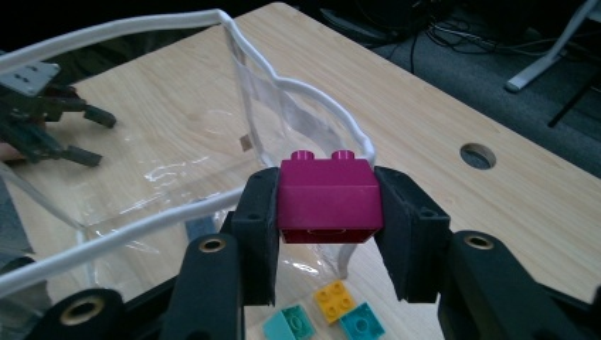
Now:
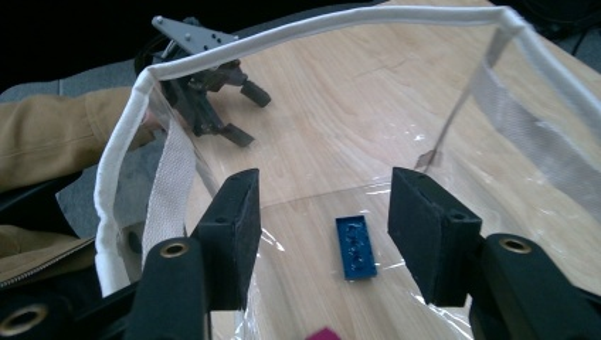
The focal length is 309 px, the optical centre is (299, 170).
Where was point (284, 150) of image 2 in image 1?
[134, 162]
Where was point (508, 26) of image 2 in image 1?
[225, 22]
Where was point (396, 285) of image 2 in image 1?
hidden
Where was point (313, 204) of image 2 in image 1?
[165, 201]
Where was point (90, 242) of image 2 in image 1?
out of view
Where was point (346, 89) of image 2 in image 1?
[190, 100]
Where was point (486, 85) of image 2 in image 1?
[238, 67]
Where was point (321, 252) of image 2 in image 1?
[173, 239]
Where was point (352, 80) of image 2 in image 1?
[195, 91]
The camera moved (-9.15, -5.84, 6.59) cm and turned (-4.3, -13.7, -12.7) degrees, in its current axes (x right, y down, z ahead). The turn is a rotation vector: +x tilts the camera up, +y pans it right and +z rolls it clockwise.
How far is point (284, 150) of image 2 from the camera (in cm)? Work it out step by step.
Match in image 1: (134, 162)
Lens distortion: small
Without the rotation = (134, 162) rotated by (4.3, 13.7, 12.7) degrees = (226, 115)
Parallax in x = 226 - 284 = -58 px
Pixels from centre = 226 - 299 = -73 px
Depth = (focal length * move right - pixels from centre * move ahead) / parallax = (309 * (-9.15) - (-73) * 6.59) / (-58) = (-2827.35 - (-481.07)) / (-58) = -2346.28 / (-58) = 40.5 cm
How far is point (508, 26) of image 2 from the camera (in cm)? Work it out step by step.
Match in image 1: (225, 22)
Lens distortion: small
Without the rotation = (225, 22) rotated by (4.3, 13.7, 12.7) degrees = (336, -10)
Parallax in x = 336 - 508 = -172 px
Pixels from centre = 336 - 299 = 37 px
Depth = (focal length * move right - pixels from centre * move ahead) / parallax = (309 * (-9.15) - 37 * 6.59) / (-172) = (-2827.35 - 243.83) / (-172) = -3071.18 / (-172) = 17.9 cm
